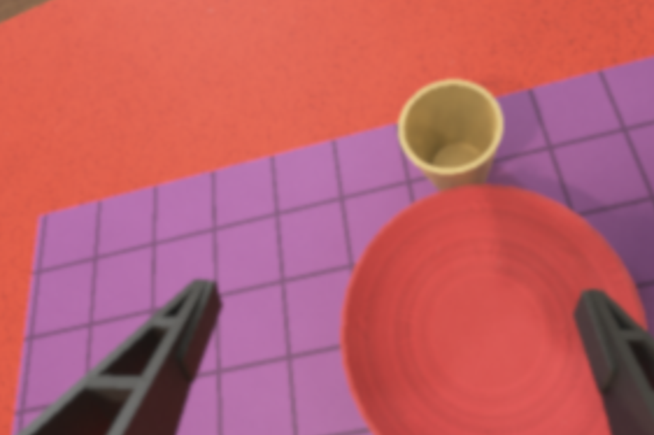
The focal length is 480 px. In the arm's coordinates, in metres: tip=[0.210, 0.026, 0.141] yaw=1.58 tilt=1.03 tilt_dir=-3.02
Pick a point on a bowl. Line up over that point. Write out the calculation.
Bowl: pixel (482, 343)
Going straight down, the gripper lands at: (459, 336)
Offset right in the image ~ 0.016 m
Offset up in the image ~ -0.004 m
Image right, in the arm's axes = (cos(yaw), sin(yaw)) = (cos(1.58), sin(1.58)) = (-0.009, 1.000)
Image up, in the arm's axes = (-sin(yaw), cos(yaw)) = (-1.000, -0.009)
Move = offset right * image right + offset up * image up = 0.016 * (-0.009, 1.000) + (-0.004) * (-1.000, -0.009) = (0.004, 0.016) m
New position = tip + move = (0.210, 0.026) + (0.004, 0.016) = (0.214, 0.042) m
Distance to move = sqrt(0.004**2 + 0.016**2) = 0.016 m
Already lined up (within 0.02 m)? 0.016 < 0.02, so yes
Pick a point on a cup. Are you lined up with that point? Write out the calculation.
Cup: pixel (452, 133)
Going straight down, the gripper lands at: (459, 336)
Offset right in the image ~ 0.000 m
Offset up in the image ~ 0.149 m
Image right, in the arm's axes = (cos(yaw), sin(yaw)) = (cos(1.58), sin(1.58)) = (-0.009, 1.000)
Image up, in the arm's axes = (-sin(yaw), cos(yaw)) = (-1.000, -0.009)
Move = offset right * image right + offset up * image up = 0.000 * (-0.009, 1.000) + 0.149 * (-1.000, -0.009) = (-0.149, -0.001) m
New position = tip + move = (0.210, 0.026) + (-0.149, -0.001) = (0.061, 0.025) m
Distance to move = sqrt((-0.149)**2 + (-0.001)**2) = 0.149 m
Lined up (within 0.02 m)? 0.149 >= 0.02, so no
